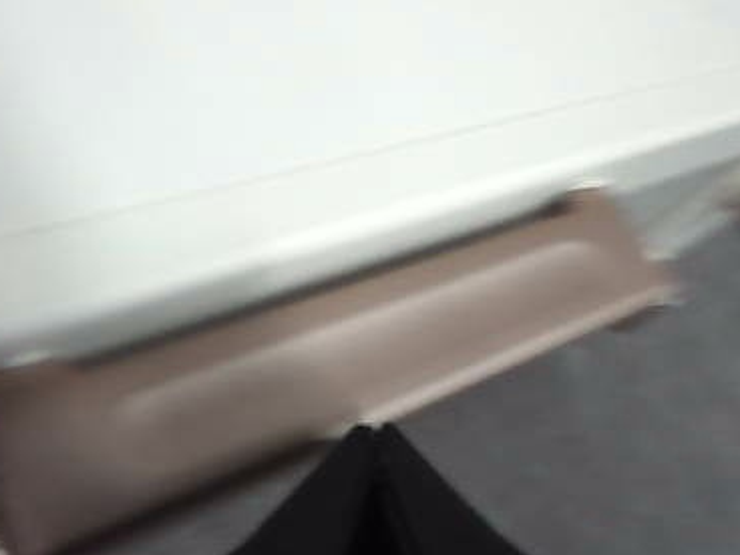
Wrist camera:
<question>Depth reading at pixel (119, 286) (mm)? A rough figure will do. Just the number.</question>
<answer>135</answer>
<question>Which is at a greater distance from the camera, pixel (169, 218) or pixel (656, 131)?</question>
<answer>pixel (656, 131)</answer>
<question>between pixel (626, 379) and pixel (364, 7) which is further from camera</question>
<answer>pixel (626, 379)</answer>
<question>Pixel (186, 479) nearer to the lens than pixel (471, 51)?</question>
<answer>Yep</answer>
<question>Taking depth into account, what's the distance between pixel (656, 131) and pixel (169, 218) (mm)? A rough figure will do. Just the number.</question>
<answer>116</answer>
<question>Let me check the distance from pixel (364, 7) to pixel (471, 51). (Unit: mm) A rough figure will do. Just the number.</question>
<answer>25</answer>
